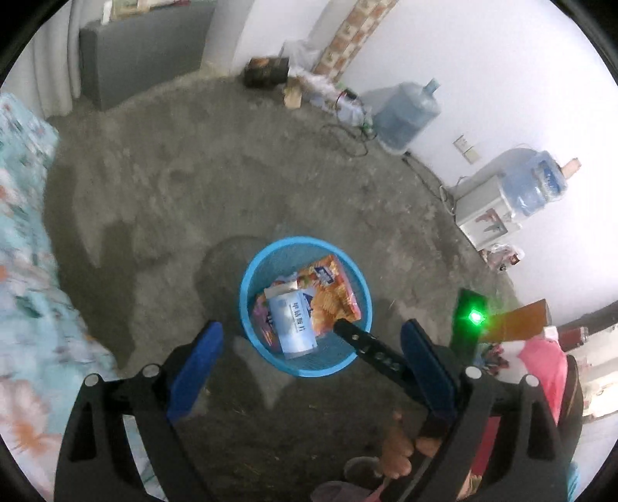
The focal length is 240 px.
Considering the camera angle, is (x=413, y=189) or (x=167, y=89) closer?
(x=167, y=89)

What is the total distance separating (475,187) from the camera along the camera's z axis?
1.155 metres

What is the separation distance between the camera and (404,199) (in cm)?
99.8

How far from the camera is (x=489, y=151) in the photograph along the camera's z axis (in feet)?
3.109

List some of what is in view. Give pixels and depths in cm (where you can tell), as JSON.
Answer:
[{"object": "concrete floor", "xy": [216, 162], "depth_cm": 67.4}, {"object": "flowered bedspread", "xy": [27, 239]}]

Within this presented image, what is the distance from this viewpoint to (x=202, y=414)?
0.427 m

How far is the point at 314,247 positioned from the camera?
0.460 m

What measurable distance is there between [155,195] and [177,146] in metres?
0.205

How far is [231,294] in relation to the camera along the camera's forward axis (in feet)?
1.846

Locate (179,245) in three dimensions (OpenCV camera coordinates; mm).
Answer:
(-334, -37, 545)

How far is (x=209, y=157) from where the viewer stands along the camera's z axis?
2.197 ft

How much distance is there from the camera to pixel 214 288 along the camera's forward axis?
0.550 m

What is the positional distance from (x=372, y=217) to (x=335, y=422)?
70.2cm

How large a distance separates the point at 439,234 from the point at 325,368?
953mm

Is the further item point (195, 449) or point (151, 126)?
point (151, 126)

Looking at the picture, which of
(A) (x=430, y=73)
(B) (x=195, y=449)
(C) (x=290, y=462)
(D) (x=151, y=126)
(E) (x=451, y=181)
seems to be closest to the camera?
(B) (x=195, y=449)

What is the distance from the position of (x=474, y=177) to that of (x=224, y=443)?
1.677m

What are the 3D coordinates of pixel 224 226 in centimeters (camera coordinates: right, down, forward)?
(-23.1, -9.0, 61.3)
